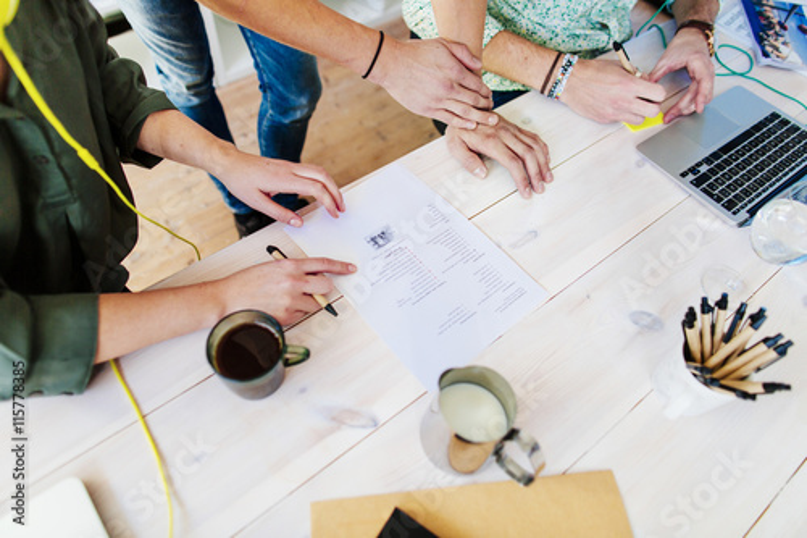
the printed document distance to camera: 80.2cm
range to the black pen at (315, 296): 75.8cm
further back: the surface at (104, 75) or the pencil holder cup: the surface at (104, 75)
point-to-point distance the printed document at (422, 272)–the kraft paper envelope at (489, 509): 31.6cm
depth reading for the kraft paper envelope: 64.0cm
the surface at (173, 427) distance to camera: 66.2cm
